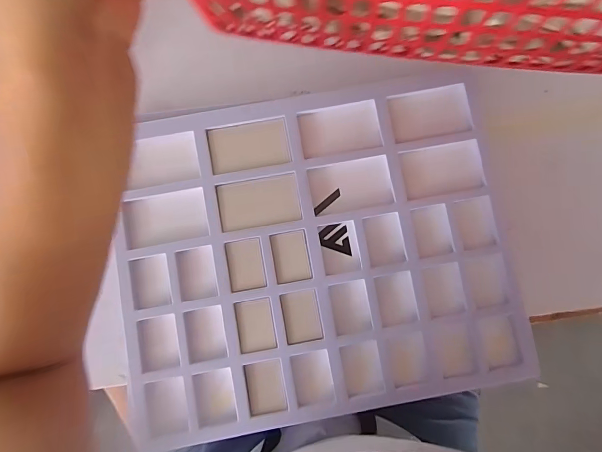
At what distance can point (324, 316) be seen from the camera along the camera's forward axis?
389 mm

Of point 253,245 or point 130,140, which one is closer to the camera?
point 130,140

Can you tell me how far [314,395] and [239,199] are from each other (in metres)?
0.225

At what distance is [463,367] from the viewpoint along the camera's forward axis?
380 millimetres

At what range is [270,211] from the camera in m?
0.406

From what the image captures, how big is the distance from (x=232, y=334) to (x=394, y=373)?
17.7 centimetres

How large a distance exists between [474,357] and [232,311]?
26.5 centimetres

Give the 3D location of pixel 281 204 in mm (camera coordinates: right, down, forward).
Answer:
(-20, -23, 405)

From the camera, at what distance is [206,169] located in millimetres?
409

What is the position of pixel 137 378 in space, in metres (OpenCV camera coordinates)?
(-0.171, 0.160, 0.392)

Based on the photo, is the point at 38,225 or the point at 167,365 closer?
the point at 38,225

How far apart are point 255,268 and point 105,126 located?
243 mm

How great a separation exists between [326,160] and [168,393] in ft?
0.986

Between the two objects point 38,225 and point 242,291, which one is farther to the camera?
point 242,291

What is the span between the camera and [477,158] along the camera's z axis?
15.53 inches

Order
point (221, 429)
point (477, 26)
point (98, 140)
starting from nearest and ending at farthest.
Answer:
1. point (98, 140)
2. point (477, 26)
3. point (221, 429)

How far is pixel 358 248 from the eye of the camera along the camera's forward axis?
39.3 cm

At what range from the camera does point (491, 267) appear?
1.265 ft

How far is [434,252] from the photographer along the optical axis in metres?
0.389

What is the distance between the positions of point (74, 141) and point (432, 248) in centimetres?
33.7

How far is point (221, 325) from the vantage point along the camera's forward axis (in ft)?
1.283

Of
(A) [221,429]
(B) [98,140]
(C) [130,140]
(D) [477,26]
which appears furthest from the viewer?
(A) [221,429]

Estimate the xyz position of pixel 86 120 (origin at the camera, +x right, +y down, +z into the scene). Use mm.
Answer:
(-96, -47, 168)
